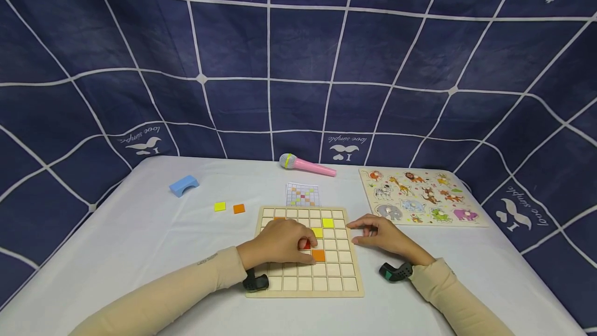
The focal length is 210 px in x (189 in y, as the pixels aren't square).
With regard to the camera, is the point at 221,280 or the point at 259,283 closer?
the point at 221,280

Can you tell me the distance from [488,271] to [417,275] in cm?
17.9

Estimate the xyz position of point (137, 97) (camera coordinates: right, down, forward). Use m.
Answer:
(-0.415, -0.197, 0.540)

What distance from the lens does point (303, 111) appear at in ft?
1.911

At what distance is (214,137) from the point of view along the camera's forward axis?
2.064ft

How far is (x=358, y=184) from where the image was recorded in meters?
0.633

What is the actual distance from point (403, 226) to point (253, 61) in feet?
1.865

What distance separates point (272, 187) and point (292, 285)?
0.275 metres

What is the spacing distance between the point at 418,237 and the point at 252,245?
0.384 metres

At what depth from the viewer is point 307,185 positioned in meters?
0.620

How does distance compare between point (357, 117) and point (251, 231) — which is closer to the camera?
point (251, 231)

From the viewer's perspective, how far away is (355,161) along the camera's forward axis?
0.708 metres

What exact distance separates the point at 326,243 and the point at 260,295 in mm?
174

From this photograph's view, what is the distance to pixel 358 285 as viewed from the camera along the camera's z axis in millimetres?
417

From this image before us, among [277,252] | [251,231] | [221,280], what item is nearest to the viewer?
[221,280]

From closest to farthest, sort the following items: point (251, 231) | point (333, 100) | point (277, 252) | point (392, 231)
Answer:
point (277, 252) < point (392, 231) < point (251, 231) < point (333, 100)

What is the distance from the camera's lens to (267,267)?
0.435 meters

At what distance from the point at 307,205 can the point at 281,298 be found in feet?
0.781

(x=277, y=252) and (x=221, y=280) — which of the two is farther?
(x=277, y=252)

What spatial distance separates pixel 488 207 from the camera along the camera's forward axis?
581 mm

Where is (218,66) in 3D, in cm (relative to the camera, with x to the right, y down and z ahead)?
(-18.9, -25.7, 48.7)

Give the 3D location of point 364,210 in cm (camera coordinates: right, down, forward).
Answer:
(16.4, 12.4, 56.0)

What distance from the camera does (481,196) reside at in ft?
1.993
